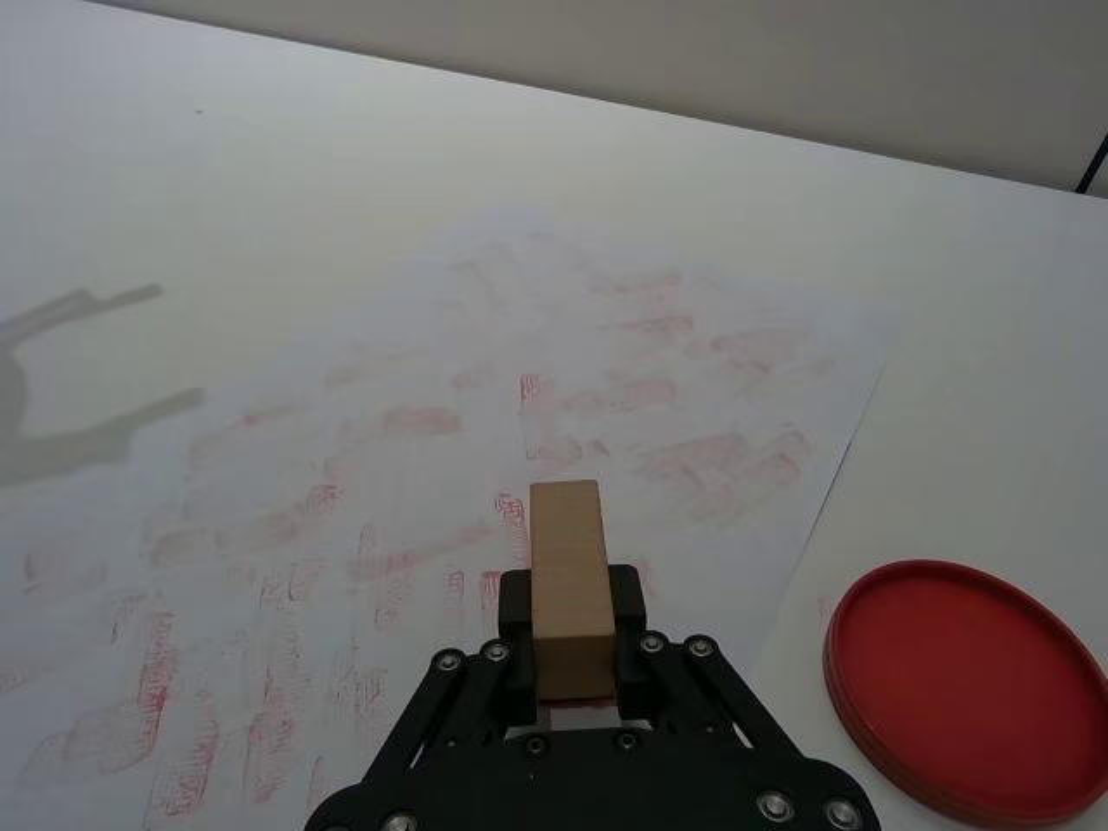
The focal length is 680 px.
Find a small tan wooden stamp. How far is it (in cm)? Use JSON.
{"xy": [566, 544], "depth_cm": 16.9}
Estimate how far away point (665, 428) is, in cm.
24.3
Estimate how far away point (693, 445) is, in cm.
23.7
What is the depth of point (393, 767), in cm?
11.8
